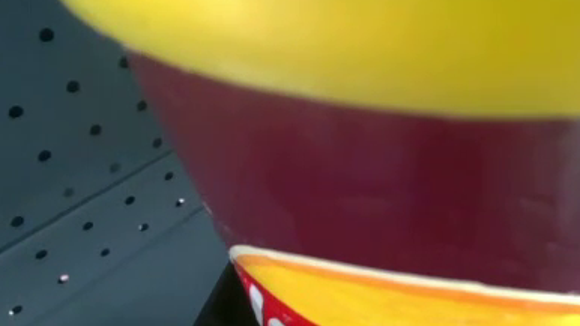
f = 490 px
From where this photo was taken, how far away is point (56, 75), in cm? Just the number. 22.6
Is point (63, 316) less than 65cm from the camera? Yes
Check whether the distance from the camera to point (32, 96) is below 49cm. Yes
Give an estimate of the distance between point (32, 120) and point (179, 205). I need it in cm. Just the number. 10.5
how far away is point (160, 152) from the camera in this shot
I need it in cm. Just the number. 28.4
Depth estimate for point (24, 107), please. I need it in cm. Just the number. 22.3
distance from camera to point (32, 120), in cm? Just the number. 22.8
